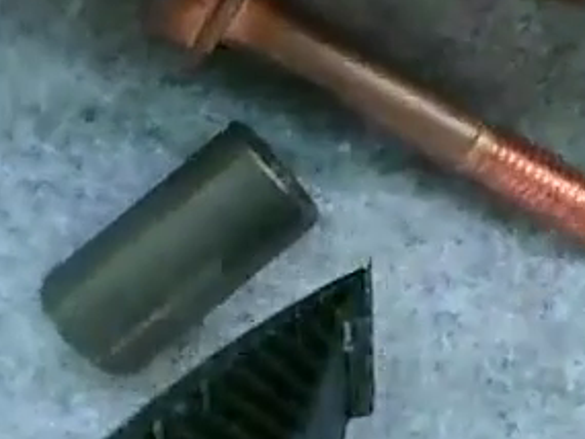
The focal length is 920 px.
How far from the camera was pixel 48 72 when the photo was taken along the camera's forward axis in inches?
5.14

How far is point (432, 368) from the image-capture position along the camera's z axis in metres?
0.138

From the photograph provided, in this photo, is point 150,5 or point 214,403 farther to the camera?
point 150,5

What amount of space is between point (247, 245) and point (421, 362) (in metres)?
0.035

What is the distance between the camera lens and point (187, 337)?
0.136 metres

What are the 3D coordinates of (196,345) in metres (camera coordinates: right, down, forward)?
(-0.013, 0.018, 0.137)

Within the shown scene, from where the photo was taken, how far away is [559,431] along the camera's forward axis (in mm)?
139

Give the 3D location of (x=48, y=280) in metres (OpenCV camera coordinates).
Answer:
(-0.031, 0.008, 0.125)

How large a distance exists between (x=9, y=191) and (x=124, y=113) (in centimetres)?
1.9

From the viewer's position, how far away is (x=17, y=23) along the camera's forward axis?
129mm

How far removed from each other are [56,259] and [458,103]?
6.0cm

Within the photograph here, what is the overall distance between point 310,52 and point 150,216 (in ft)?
0.097

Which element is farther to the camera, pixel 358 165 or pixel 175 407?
pixel 358 165

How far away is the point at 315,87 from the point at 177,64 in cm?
1.9

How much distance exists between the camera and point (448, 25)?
130mm

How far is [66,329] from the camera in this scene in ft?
0.400

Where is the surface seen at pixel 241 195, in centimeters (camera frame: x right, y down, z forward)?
(-0.7, -0.3, 12.1)

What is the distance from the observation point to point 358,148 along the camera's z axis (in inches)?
5.22

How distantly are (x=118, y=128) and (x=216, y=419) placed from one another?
4.8cm

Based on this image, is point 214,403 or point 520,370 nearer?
point 214,403

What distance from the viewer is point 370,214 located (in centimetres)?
13.4
